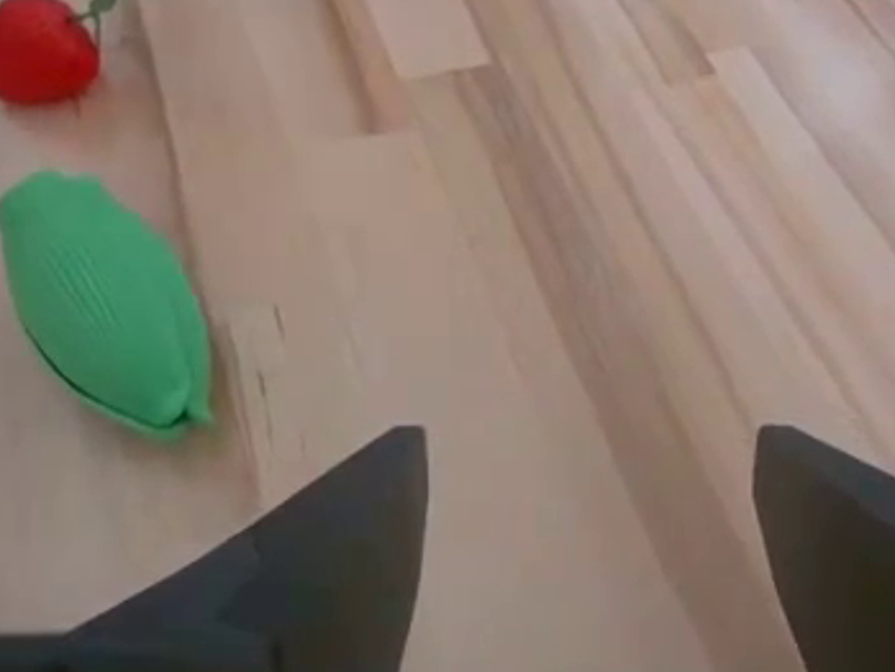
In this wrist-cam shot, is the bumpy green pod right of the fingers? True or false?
false

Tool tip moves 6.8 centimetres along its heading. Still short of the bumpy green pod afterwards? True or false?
true

